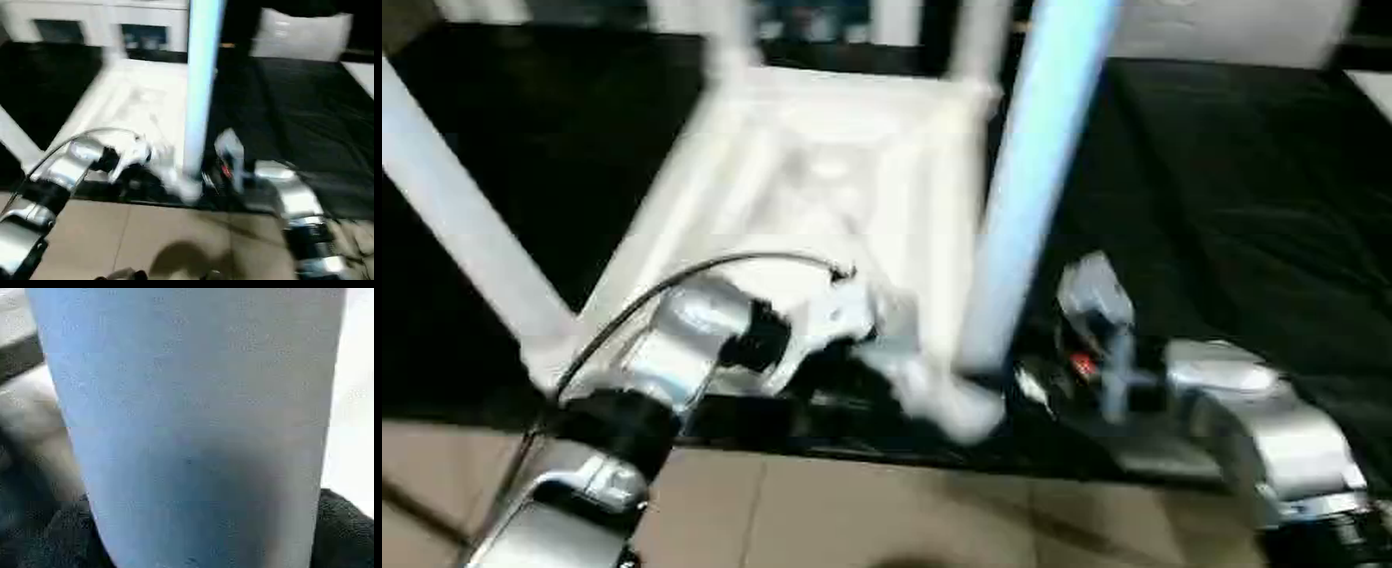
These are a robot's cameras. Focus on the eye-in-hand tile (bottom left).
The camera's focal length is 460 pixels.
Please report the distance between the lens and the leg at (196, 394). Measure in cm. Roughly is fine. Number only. 5
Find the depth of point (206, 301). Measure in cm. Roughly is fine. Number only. 5
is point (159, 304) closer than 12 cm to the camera Yep.
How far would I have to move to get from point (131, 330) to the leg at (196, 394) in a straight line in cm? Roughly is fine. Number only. 1
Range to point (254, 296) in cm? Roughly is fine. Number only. 5
